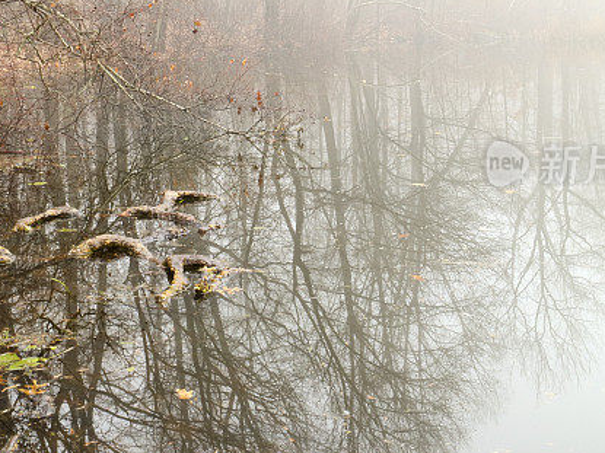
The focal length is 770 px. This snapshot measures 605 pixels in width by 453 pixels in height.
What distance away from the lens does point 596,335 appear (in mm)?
4829

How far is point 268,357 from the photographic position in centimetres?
429

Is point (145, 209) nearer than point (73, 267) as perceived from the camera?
No

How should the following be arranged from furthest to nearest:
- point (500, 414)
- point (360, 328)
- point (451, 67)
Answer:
point (451, 67) → point (360, 328) → point (500, 414)

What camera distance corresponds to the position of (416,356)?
4.44 metres

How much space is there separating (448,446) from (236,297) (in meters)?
1.90

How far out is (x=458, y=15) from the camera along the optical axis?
26.7m

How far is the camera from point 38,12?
22.2 ft

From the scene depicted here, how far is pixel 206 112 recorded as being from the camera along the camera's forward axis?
38.8 ft

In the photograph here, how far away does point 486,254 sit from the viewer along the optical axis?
6.17 m

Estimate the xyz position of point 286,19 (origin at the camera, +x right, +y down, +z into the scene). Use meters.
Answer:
(-0.43, -5.61, 20.47)

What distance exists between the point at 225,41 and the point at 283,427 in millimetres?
13665

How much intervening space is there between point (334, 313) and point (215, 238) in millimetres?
1681

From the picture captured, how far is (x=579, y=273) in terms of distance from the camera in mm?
5874

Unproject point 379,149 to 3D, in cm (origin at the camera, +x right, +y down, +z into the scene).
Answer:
(102, -104, 1036)

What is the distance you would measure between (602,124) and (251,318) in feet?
28.6

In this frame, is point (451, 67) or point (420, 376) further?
point (451, 67)

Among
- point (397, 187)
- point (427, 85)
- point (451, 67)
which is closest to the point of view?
point (397, 187)

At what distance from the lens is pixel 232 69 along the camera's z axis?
15.4 meters

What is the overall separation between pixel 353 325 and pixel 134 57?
24.2ft

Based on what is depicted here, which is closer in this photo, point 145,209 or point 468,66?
point 145,209

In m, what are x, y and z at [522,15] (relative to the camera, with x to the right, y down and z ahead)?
(7.45, -7.20, 26.42)

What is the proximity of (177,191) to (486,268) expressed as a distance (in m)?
3.17
